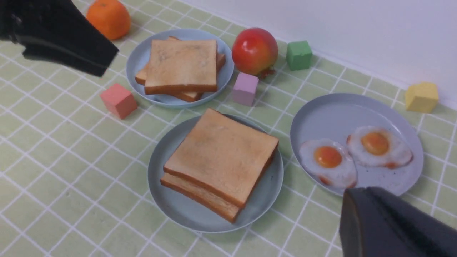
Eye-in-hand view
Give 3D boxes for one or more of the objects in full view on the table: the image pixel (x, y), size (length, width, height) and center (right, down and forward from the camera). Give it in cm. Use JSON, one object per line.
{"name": "yellow cube", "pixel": [422, 97], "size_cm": [3.7, 3.3, 3.5], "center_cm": [30.6, -4.8, 51.3]}
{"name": "purple cube", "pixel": [243, 92], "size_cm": [3.6, 3.5, 3.7], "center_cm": [2.8, -6.1, 52.9]}
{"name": "red pomegranate", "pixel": [255, 51], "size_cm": [7.2, 5.0, 7.8], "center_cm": [4.4, -11.7, 54.4]}
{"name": "green cube", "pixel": [299, 54], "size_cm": [3.8, 3.6, 3.5], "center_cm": [12.3, -12.8, 57.7]}

